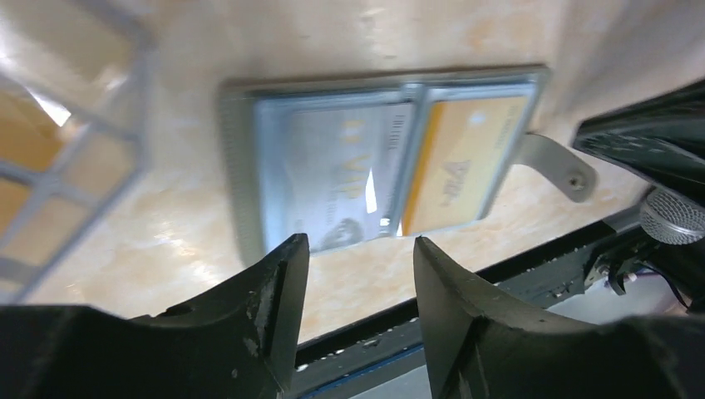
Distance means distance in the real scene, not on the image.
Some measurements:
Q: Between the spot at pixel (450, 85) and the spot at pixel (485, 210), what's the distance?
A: around 10.0 centimeters
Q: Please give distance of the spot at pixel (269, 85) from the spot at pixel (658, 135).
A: around 17.3 centimeters
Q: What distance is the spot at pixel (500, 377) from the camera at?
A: around 5.7 centimeters
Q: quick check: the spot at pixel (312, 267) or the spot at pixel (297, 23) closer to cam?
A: the spot at pixel (297, 23)
